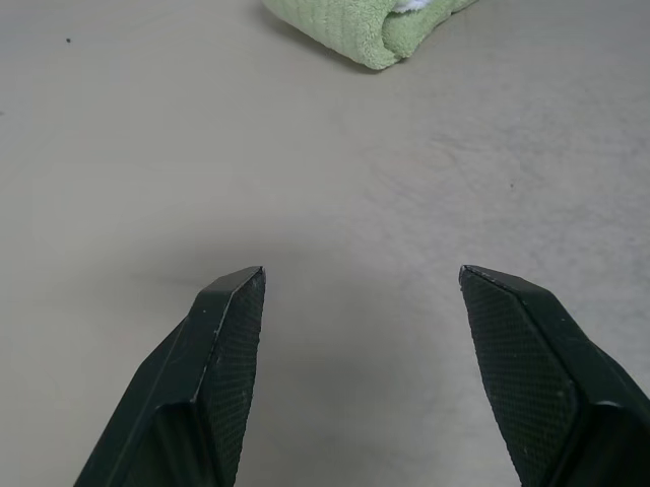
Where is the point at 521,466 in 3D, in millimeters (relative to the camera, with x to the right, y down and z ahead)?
(36, 41, 73)

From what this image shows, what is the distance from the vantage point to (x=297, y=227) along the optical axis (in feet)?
0.612

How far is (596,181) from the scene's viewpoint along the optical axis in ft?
0.586

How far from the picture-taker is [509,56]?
23.7 cm

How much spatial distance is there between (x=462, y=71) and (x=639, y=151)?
101 millimetres

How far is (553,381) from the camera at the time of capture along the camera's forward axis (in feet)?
0.208

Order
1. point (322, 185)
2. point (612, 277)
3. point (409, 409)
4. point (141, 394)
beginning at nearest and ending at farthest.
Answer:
1. point (141, 394)
2. point (409, 409)
3. point (612, 277)
4. point (322, 185)

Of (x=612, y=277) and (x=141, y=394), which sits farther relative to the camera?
(x=612, y=277)

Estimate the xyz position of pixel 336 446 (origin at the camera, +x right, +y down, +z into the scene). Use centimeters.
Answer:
(0.3, 5.4, 10.6)

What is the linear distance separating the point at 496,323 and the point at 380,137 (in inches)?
5.89

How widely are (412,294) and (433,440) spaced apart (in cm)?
6.1

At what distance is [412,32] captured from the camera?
0.233 meters

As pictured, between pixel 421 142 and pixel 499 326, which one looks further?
pixel 421 142

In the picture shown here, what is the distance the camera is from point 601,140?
7.52 inches

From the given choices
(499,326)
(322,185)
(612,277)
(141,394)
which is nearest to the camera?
(141,394)

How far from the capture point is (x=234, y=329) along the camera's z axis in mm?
76

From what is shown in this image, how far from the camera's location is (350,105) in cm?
23.0

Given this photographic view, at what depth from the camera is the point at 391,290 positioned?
159 mm

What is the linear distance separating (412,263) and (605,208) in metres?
0.087

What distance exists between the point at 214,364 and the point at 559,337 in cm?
5.7

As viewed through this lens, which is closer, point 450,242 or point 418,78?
point 450,242

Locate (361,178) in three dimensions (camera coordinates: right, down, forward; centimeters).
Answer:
(1.8, -3.3, 19.9)

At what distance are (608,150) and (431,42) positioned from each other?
12.8cm
